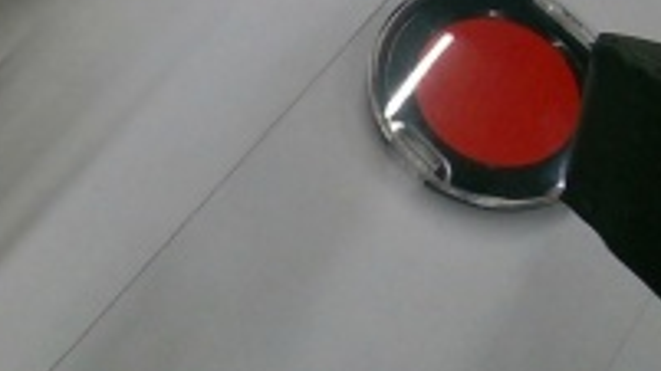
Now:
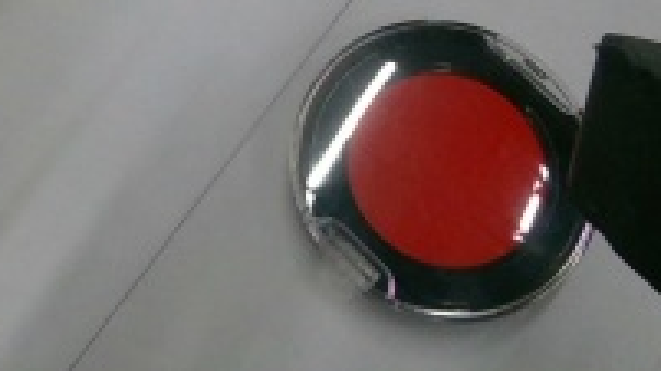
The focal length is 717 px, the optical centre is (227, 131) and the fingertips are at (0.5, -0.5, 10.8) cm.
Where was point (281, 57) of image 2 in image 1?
[360, 4]
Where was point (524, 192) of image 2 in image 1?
[560, 110]
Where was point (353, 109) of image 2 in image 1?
[420, 44]
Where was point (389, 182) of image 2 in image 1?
[449, 98]
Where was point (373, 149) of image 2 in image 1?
[436, 74]
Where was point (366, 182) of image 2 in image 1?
[430, 98]
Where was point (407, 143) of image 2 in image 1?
[464, 70]
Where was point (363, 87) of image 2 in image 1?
[428, 27]
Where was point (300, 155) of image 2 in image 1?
[376, 75]
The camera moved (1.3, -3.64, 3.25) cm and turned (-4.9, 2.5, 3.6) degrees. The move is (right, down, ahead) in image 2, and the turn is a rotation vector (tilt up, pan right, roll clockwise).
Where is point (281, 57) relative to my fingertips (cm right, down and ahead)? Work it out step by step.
In image 1: (360, 4)
Lens distortion: small
With the camera's turn undone = (360, 4) rotated by (4.9, -2.5, -3.6) degrees = (320, -67)
Disparity in y = -67 - 57 = -124 px
Pixels from centre = -67 - 131 = -198 px
Depth = (focal length × move down - pixels from centre × move ahead) / disparity = (717 × (-3.64) - (-198) × 3.25) / (-124) = (-2609.88 - (-643.5)) / (-124) = -1966.38 / (-124) = 15.9 cm
Right of the camera = (x - centre x) × depth / focal length = (281 - 227) × 15.9 / 717 = 1.2 cm
Down from the camera = (y - centre y) × depth / focal length = (57 - 131) × 15.9 / 717 = -1.6 cm
Offset = (right, down, depth) - fingertips = (1.2, -1.6, 15.9) - (0.5, -0.5, 10.8) = (0.7, -1.1, 5.1) cm
If I closed now, would that point be between the fingertips? no
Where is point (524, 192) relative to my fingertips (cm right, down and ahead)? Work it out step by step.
In image 1: (560, 110)
Lens distortion: small
With the camera's turn undone = (560, 110) rotated by (4.9, -2.5, -3.6) degrees = (521, 30)
Disparity in y = 30 - 192 = -162 px
Pixels from centre = 30 - 131 = -101 px
Depth = (focal length × move down - pixels from centre × move ahead) / disparity = (717 × (-3.64) - (-101) × 3.25) / (-162) = (-2609.88 - (-328.25)) / (-162) = -2281.63 / (-162) = 14.1 cm
Right of the camera = (x - centre x) × depth / focal length = (524 - 227) × 14.1 / 717 = 5.8 cm
Down from the camera = (y - centre y) × depth / focal length = (192 - 131) × 14.1 / 717 = 1.2 cm
Offset = (right, down, depth) - fingertips = (5.8, 1.2, 14.1) - (0.5, -0.5, 10.8) = (5.3, 1.7, 3.3) cm
If I closed now, would that point be between the fingertips? no
